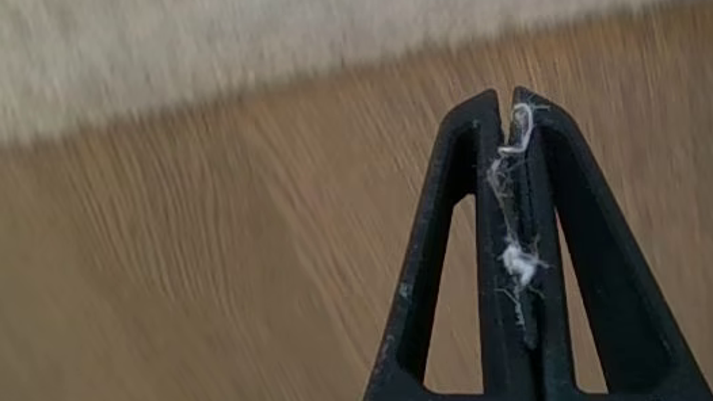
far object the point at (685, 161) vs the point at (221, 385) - The point at (221, 385)
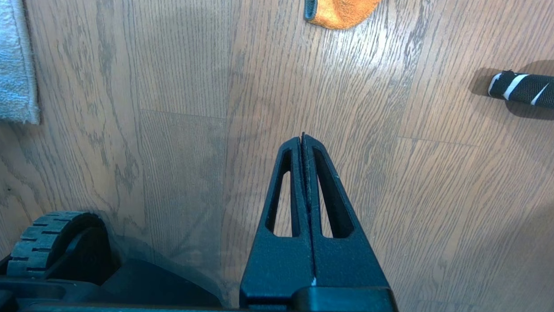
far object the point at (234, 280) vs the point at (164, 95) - The point at (234, 280)
